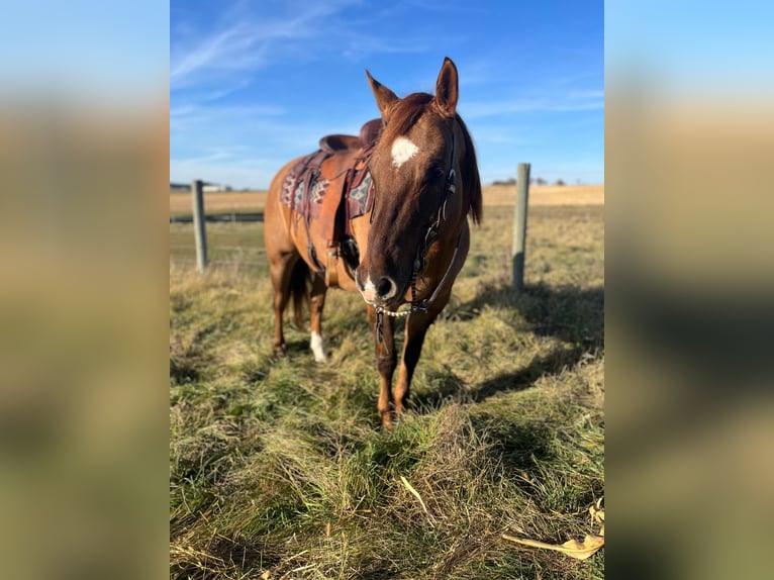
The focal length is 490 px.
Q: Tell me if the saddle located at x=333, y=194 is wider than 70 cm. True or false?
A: false
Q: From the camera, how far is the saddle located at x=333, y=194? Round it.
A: The depth is 251 cm.
